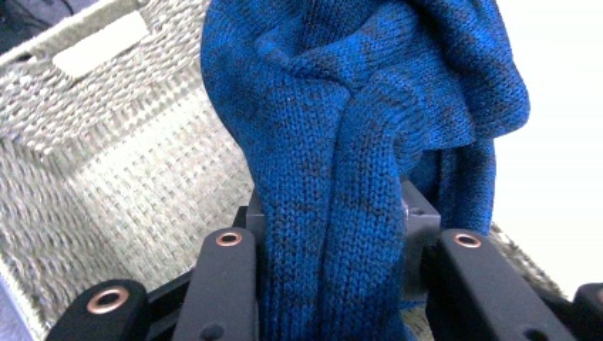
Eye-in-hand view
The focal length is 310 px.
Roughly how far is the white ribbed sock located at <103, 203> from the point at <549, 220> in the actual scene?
This photo doesn't show any white ribbed sock.

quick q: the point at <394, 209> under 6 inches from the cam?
Yes

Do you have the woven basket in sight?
Yes

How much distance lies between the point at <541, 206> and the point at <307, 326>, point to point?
14.1 inches

